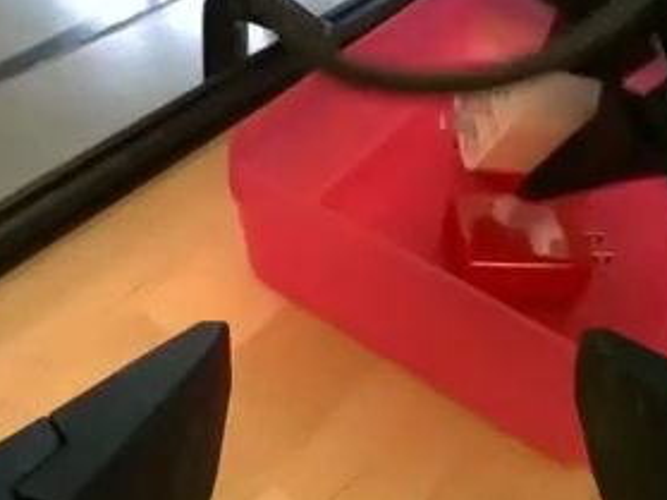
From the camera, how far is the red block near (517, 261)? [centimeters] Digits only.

32.2

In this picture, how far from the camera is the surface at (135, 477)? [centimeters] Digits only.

7.2

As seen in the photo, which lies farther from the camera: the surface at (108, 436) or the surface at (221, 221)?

surface at (221, 221)

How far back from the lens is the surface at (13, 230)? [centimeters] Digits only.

32.4

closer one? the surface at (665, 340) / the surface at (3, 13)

surface at (665, 340)

